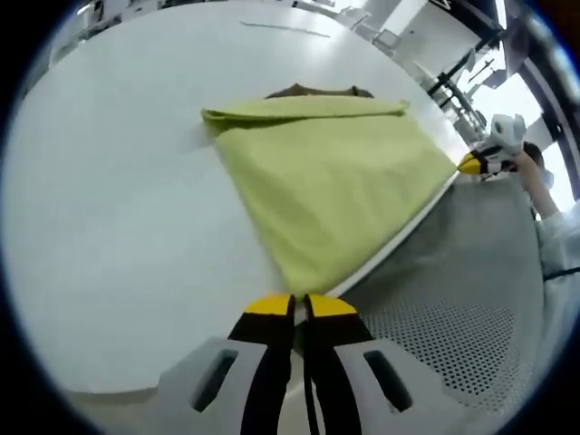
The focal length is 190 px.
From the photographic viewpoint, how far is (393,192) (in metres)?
0.180

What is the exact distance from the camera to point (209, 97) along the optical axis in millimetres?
165

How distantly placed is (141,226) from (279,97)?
0.587 ft

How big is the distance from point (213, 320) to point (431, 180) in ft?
0.985

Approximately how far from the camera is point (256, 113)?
158 millimetres

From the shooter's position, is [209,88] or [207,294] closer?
[207,294]

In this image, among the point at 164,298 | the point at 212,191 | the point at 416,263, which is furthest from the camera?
the point at 416,263

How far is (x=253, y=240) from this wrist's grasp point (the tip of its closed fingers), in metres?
0.043

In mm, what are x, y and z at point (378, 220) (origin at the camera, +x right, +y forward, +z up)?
(70, 158, -6)

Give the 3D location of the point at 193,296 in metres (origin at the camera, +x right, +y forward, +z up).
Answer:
(-0.068, 0.103, -0.054)

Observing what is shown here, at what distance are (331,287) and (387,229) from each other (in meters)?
0.074

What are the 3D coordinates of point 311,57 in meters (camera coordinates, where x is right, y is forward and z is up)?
(0.026, 0.283, 0.305)

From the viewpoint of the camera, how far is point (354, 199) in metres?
0.157

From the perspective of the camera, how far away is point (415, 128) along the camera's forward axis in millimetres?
287

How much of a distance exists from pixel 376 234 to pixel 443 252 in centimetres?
15.6

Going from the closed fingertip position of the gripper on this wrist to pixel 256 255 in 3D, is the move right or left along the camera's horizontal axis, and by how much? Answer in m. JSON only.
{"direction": "left", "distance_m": 0.026}

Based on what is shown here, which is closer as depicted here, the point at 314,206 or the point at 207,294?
the point at 207,294

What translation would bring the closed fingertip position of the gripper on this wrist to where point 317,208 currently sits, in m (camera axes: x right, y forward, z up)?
(0.017, 0.019, 0.054)

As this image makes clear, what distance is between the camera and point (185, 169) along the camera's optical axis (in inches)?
5.13

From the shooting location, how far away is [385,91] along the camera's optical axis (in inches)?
13.24

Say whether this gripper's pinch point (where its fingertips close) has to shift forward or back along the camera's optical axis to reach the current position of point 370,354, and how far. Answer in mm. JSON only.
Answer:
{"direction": "back", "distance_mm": 70}

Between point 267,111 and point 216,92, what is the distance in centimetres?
7.3

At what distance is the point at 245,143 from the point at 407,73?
0.932m

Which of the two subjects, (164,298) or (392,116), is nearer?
(164,298)

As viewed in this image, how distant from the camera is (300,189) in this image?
0.476 feet

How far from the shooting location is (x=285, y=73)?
22.5 centimetres

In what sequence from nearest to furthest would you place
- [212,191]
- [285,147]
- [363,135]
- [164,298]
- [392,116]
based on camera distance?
[164,298], [212,191], [285,147], [363,135], [392,116]
